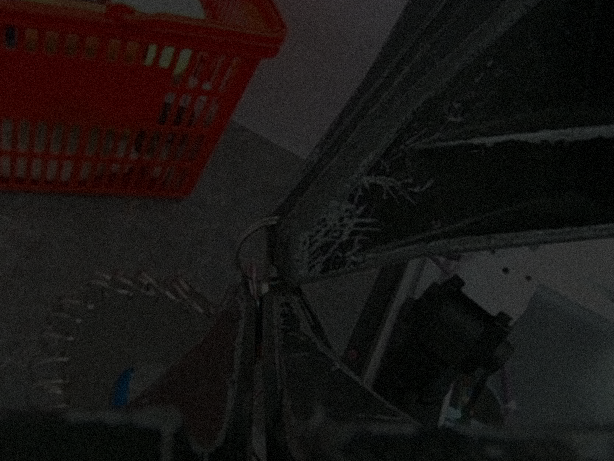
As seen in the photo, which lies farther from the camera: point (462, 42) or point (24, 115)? Point (24, 115), it's more distant.
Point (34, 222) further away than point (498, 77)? yes
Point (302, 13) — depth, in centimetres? It's roughly 79.4 cm from the lens.
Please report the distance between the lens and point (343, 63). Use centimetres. The depth is 81.2 cm.
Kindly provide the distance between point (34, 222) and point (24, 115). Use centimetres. Approximately 11.9 cm.
